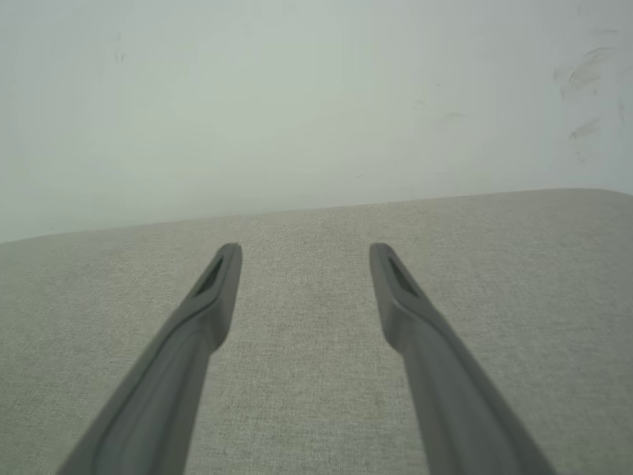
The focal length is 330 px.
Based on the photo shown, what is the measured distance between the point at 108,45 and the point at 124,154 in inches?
7.64

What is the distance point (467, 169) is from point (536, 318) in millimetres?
388

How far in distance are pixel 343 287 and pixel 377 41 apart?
39.9cm

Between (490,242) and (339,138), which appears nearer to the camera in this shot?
(490,242)

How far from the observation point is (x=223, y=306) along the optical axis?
85mm

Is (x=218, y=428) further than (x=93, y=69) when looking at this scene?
No

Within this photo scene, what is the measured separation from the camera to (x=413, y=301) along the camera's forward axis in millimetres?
82

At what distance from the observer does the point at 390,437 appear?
194mm

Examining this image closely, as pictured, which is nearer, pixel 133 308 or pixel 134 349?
pixel 134 349

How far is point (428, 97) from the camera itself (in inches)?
20.56

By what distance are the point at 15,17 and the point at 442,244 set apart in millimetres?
785

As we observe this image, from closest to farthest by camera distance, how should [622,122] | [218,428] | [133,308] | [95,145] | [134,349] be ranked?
[218,428], [134,349], [133,308], [622,122], [95,145]

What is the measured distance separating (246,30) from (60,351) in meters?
0.499

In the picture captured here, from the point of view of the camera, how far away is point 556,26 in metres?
0.457

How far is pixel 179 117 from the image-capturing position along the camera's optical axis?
1.891ft

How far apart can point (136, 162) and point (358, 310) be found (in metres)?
0.577

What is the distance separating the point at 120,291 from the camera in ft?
1.137

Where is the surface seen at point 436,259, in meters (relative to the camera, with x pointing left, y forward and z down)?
(-0.117, 0.321, 0.021)

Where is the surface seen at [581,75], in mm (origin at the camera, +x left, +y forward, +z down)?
(-401, 484, -245)

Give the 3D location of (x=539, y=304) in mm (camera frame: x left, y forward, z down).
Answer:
(-178, 261, 53)

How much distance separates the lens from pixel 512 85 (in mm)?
502

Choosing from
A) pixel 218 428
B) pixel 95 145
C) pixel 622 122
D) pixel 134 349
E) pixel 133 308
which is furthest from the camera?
pixel 95 145

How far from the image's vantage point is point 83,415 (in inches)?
8.95
